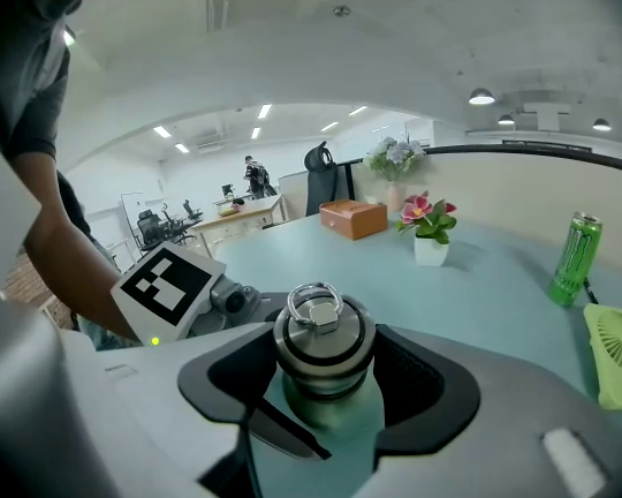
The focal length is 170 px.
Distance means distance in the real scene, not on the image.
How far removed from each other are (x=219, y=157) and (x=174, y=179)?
152.3cm

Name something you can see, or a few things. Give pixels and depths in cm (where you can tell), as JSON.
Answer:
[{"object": "green can", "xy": [573, 258]}, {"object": "steel lid", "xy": [324, 332], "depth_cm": 8.9}, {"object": "brown box", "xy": [354, 219], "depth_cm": 49.7}]

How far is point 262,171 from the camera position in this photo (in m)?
3.775

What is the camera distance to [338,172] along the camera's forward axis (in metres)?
1.037

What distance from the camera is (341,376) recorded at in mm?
80

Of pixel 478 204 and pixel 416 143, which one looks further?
pixel 416 143

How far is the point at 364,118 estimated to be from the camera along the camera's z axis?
175.77 inches

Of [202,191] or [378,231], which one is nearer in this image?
[378,231]

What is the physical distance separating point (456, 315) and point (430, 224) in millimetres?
164

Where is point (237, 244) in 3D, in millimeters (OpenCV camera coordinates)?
(-303, -15, 696)

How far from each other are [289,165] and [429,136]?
4252 mm

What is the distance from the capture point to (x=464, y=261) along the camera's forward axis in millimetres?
297

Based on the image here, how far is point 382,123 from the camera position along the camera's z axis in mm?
4225

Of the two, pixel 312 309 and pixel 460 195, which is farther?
pixel 460 195

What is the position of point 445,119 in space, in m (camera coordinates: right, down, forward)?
(3.464, -3.418, 3.070)

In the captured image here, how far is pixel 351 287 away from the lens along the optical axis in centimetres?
32.5

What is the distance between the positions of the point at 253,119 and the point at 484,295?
18.656ft

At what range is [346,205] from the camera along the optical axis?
65.4 centimetres
